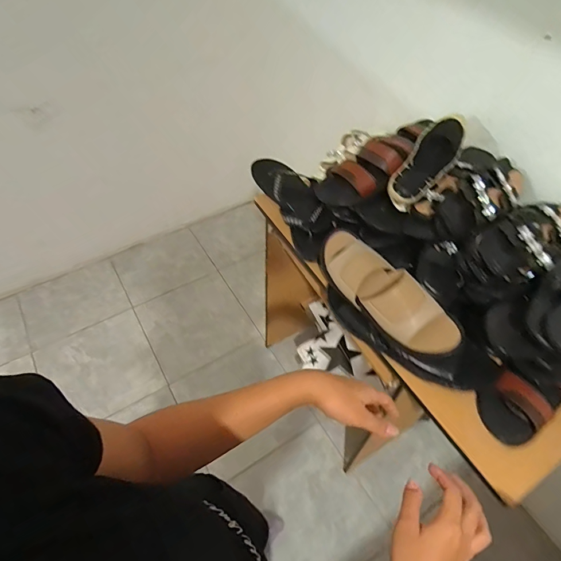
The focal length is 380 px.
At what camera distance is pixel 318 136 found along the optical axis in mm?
1996

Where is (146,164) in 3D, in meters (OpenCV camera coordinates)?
(-0.567, -0.489, 1.602)

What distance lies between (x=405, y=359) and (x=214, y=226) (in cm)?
153.1

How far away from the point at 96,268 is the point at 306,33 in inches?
56.37

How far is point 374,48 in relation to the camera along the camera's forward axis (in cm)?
170.5

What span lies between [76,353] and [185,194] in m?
0.88

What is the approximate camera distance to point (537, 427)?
2.026ft

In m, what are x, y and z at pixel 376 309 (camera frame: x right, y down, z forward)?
(0.170, 0.051, 0.672)

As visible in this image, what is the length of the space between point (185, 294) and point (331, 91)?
47.21 inches

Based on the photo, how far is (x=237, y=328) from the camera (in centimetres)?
159.1

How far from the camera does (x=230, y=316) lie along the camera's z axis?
1.63 metres

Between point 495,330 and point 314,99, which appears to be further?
point 314,99

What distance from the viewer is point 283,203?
0.99 meters

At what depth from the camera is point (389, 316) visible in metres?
0.66

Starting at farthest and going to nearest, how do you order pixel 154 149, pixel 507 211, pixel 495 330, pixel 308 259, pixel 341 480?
1. pixel 154 149
2. pixel 341 480
3. pixel 308 259
4. pixel 507 211
5. pixel 495 330

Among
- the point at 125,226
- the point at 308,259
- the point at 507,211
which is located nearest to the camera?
the point at 507,211

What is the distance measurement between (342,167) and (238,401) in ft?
1.74

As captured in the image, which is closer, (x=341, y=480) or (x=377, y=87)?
(x=341, y=480)

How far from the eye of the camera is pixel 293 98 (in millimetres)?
1842

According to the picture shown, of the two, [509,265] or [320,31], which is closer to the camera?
[509,265]

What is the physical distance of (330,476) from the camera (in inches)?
48.96

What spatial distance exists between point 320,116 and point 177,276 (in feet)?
3.54

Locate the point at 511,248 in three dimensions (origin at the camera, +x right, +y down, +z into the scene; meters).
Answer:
(0.402, -0.056, 0.658)
